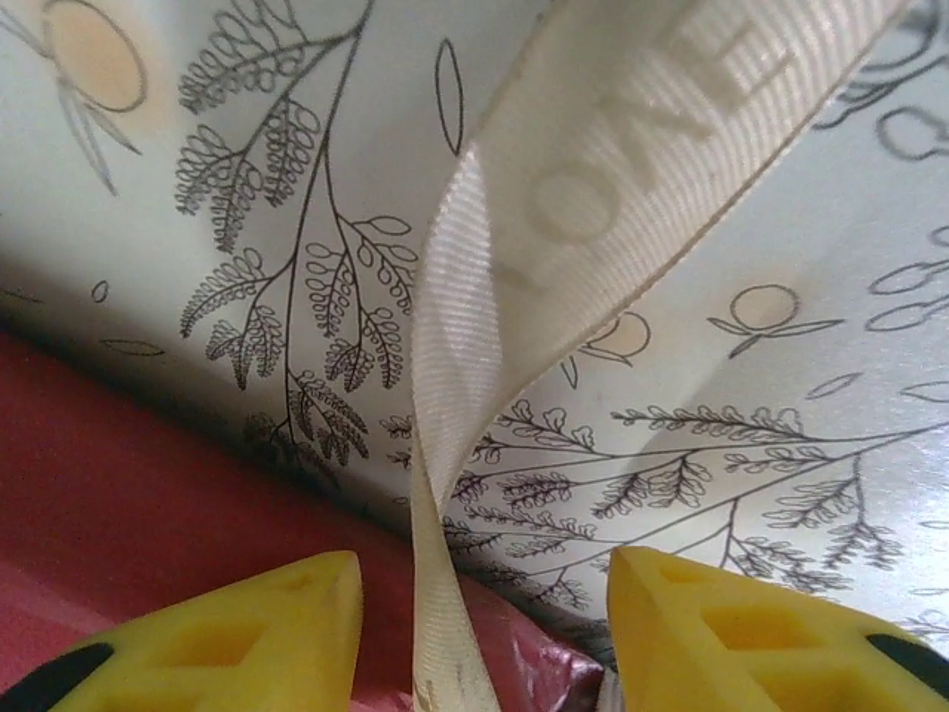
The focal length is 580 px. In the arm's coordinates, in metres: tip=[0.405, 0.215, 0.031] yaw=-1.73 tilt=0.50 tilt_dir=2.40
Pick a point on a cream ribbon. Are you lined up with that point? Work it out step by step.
Cream ribbon: at (641, 111)
Where the gripper would land: (513, 478)
Error right in the picture ~ 0.009 m
Error up in the picture ~ 0.069 m
Picture right, in the arm's axes = (cos(yaw), sin(yaw)) = (cos(-1.73), sin(-1.73)) = (-0.159, -0.987)
Picture up, in the arm's axes = (-sin(yaw), cos(yaw)) = (0.987, -0.159)
Move = error right * picture right + error up * picture up = 0.009 * (-0.159, -0.987) + 0.069 * (0.987, -0.159) = (0.067, -0.020) m
Goal = tip + move = (0.405, 0.215) + (0.067, -0.020) = (0.472, 0.195) m
Length of the move = sqrt(0.067**2 + (-0.020)**2) = 0.070 m
Lined up (within 0.02 m)? 0.070 >= 0.02, so no
